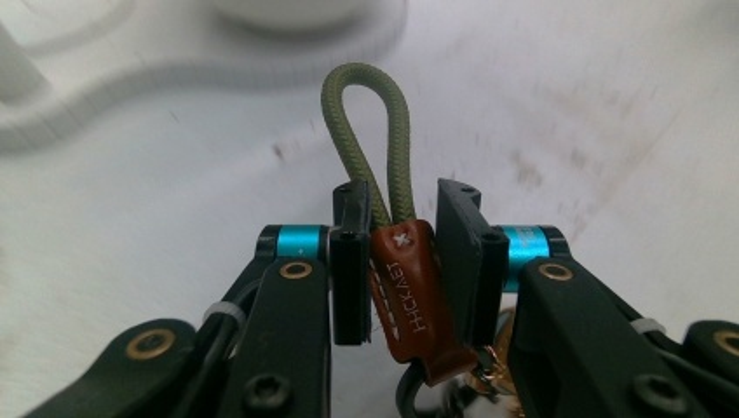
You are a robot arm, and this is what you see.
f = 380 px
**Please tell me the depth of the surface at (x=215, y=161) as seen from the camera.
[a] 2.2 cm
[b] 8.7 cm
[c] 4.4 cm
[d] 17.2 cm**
d

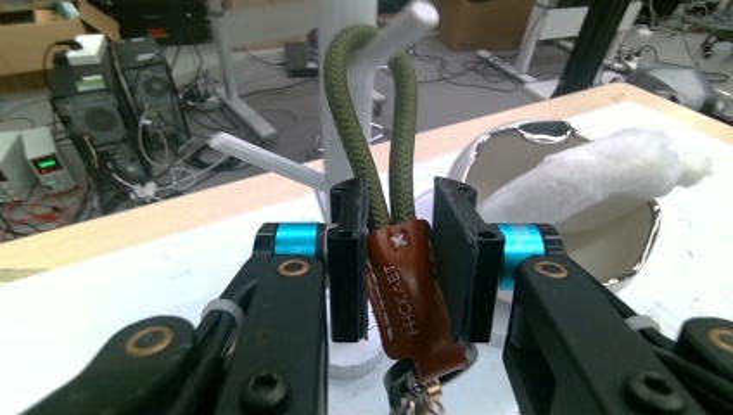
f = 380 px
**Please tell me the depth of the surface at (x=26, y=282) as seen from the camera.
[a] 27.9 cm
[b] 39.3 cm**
a

